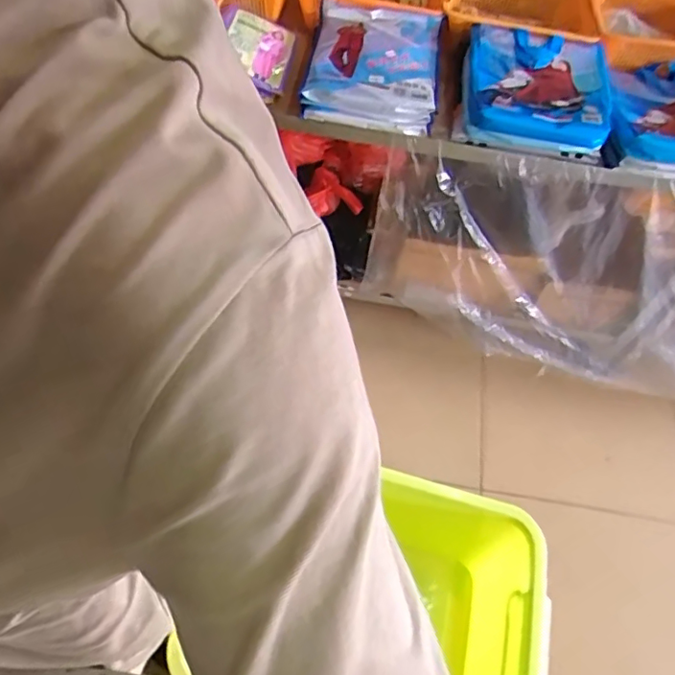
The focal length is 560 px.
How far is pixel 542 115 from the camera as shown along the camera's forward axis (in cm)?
113.0

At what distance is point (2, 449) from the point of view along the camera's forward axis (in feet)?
0.666

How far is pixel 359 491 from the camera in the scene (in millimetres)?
189

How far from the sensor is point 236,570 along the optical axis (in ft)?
0.554

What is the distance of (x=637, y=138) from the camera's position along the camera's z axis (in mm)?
1138

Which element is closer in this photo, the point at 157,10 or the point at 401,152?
the point at 157,10

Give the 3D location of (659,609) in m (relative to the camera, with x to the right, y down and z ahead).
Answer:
(0.902, 0.762, 1.570)

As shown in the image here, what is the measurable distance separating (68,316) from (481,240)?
1.288m

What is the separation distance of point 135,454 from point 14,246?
0.225 ft

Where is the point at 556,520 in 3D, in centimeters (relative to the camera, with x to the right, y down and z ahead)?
(67.8, 56.5, 173.1)

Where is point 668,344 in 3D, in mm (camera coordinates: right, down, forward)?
(909, 20, 1536)

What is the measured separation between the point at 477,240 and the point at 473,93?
1.117ft

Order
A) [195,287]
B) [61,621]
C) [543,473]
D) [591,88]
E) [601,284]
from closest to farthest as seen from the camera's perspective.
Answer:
[195,287] → [61,621] → [591,88] → [601,284] → [543,473]

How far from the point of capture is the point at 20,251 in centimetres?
15.4

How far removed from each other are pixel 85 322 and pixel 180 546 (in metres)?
0.075

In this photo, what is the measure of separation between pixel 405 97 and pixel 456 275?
487 mm

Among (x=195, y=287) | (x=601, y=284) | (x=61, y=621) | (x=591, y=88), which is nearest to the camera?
(x=195, y=287)

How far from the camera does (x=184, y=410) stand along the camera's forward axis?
15.8 centimetres

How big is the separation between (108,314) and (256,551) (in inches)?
3.22

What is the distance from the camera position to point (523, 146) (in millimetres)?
1188

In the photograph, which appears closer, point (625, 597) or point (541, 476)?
point (625, 597)

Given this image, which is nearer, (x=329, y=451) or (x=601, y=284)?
(x=329, y=451)

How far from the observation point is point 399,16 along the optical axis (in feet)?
4.262
